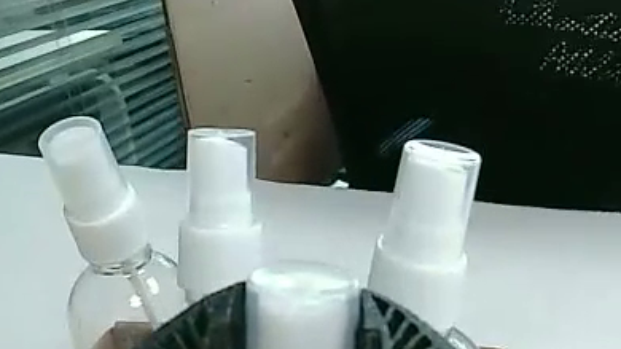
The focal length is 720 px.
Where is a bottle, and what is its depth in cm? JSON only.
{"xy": [124, 284], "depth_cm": 22.2}
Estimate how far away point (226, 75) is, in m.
1.433
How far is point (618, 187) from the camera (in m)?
0.586
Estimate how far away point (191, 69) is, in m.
1.327
